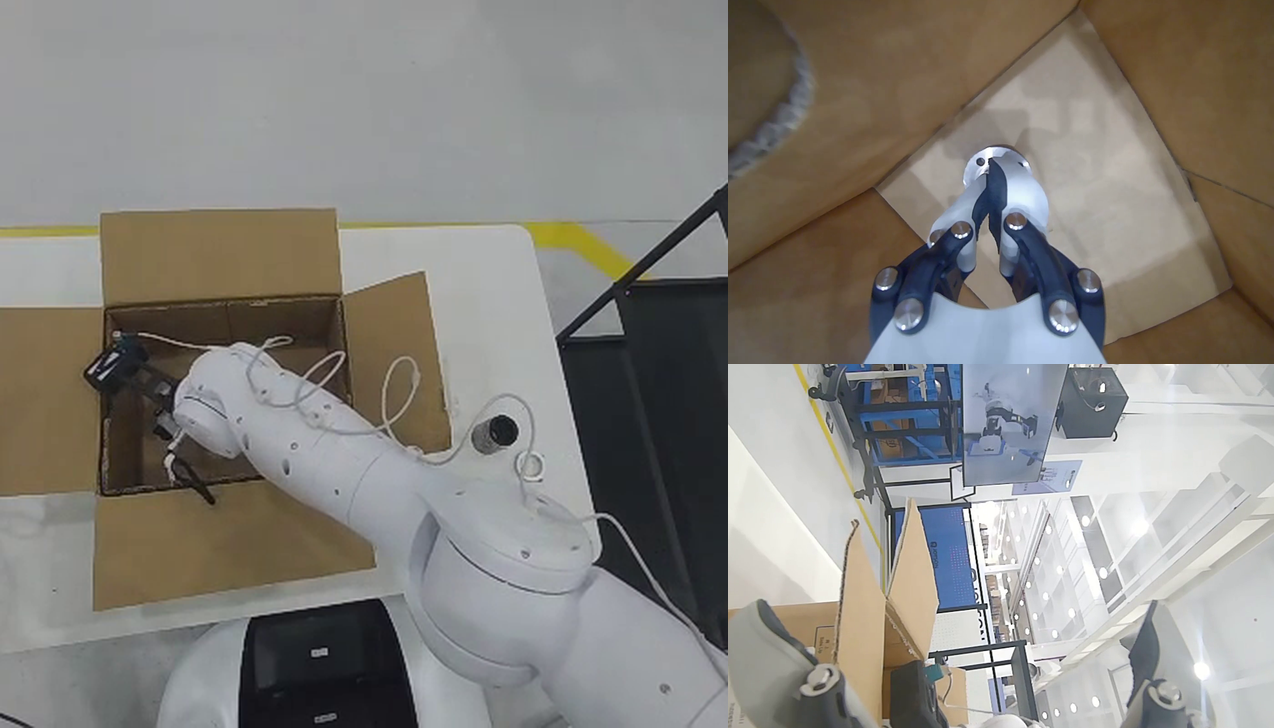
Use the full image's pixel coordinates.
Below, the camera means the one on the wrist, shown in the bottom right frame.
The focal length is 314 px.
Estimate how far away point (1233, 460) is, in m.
3.90
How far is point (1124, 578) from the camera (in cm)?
534.4
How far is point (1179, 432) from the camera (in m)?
3.73
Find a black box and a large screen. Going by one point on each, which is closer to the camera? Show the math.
Black box: pixel (1092, 404), depth ≈ 328.6 cm
Large screen: pixel (1007, 411), depth ≈ 265.8 cm
Comparison: 265.8 < 328.6
Closer: large screen
